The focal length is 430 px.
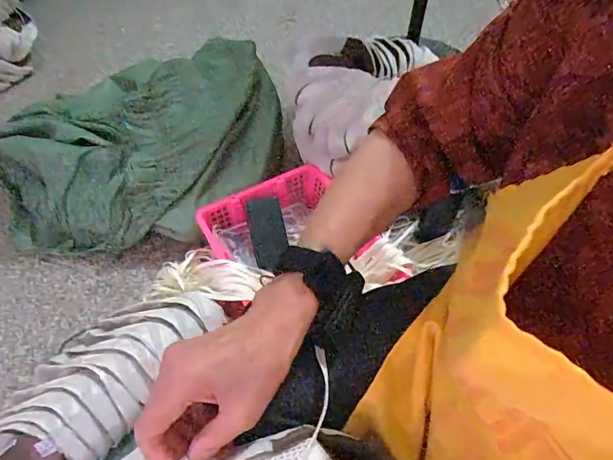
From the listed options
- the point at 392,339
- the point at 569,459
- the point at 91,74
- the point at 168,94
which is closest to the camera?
the point at 569,459

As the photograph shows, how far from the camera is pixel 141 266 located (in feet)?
3.123

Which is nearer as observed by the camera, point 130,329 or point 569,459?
point 569,459

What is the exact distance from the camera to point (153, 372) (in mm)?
685

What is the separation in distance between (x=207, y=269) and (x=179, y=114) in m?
0.344

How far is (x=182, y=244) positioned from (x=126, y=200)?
0.161 metres

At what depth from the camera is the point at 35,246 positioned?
97.4 cm

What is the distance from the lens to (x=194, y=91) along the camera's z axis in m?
0.895

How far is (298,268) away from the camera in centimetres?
37.4

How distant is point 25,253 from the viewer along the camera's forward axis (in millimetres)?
973

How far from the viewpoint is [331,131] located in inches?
35.55

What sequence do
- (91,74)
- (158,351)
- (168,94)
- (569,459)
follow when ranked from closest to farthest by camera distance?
(569,459), (158,351), (168,94), (91,74)

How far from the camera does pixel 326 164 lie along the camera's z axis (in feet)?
3.182

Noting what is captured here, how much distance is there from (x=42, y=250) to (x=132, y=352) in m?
0.469

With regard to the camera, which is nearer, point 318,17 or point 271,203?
point 271,203

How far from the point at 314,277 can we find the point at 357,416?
119mm

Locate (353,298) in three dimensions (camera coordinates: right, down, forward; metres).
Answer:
(0.041, 0.060, 0.383)

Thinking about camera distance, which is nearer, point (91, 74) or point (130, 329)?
point (130, 329)

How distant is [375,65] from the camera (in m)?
0.954

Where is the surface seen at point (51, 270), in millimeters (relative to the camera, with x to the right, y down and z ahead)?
(-598, 95, 951)

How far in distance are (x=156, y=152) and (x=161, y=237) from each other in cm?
19.0

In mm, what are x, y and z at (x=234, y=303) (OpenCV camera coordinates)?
(-132, 134, 770)

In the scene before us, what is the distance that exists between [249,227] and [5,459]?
1.970 feet
